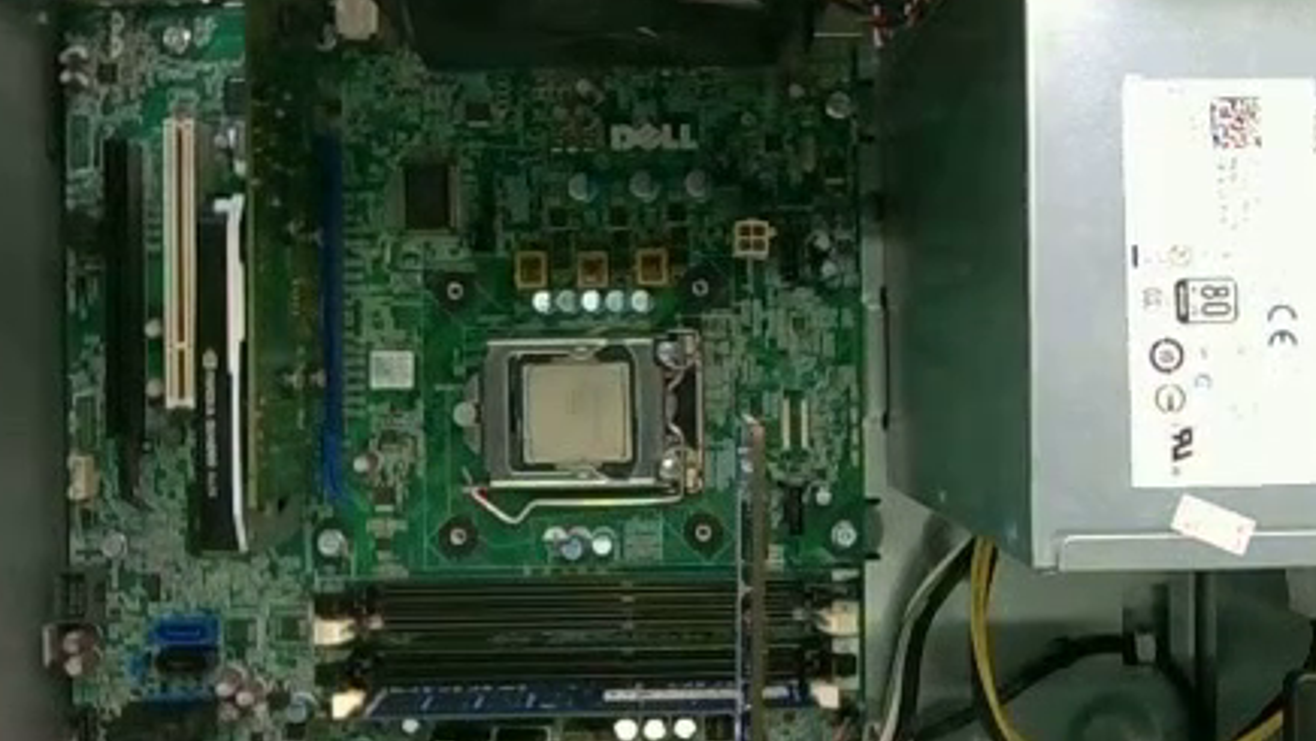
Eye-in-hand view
Q: Guess the length of the CPU socket.
A: 6.7 cm.
Q: Could you tell me whether the CPU socket would fit into a gap 2.1 cm wide?
A: No.
Q: From where this photo was taken, how far away is the CPU socket?
A: 36.3 cm.
